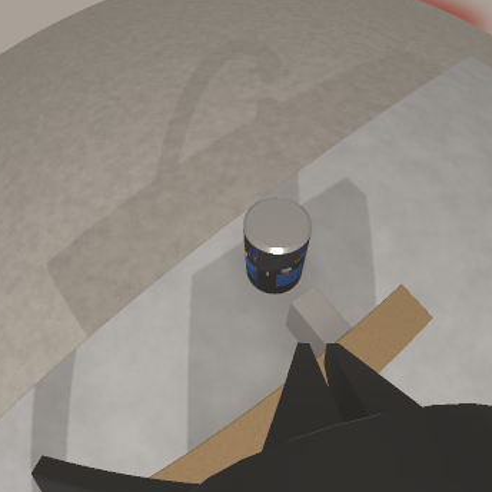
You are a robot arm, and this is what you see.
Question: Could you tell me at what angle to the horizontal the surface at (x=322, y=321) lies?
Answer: Approx. 0 deg.

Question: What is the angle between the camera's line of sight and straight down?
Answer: Approx. 32 deg.

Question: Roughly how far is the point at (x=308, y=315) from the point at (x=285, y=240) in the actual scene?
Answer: Approx. 8.0 centimeters.

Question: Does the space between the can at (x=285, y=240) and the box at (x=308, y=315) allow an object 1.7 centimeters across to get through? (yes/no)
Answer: Yes.

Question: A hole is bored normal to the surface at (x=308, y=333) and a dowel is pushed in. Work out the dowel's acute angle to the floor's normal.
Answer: Approx. 89 deg.

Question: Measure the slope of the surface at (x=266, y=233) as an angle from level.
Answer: Approx. 0 deg.

